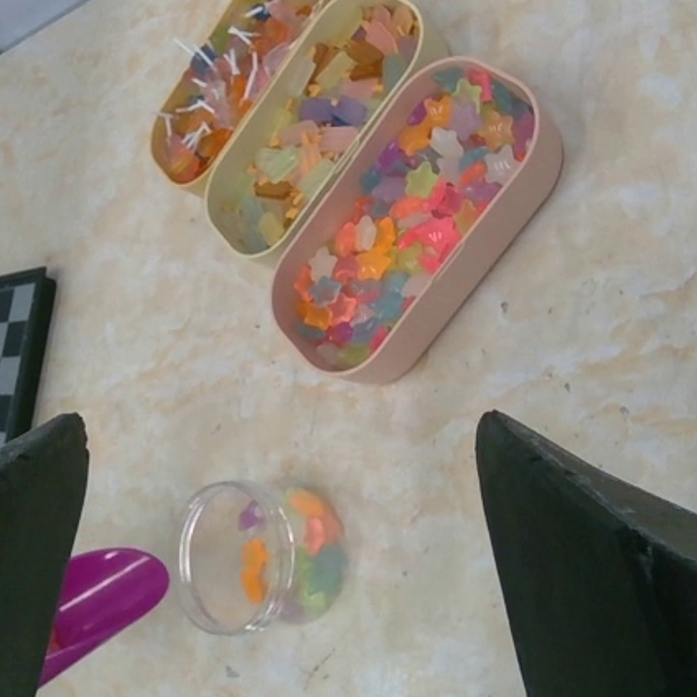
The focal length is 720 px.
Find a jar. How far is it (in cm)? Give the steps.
Location: (262, 559)
Opposite edges: (178, 557), (346, 557)
Size in the image = 346 − 178 = 168 px
Real size ≈ 9.6 cm
Distance = focal length × real size / size in the image = 720 × 9.6 / 168 = 41.1 cm
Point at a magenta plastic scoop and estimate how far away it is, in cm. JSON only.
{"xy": [117, 575], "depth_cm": 36.5}
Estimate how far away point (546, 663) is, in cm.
10.8
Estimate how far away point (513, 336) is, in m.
0.38
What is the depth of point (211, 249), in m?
0.56
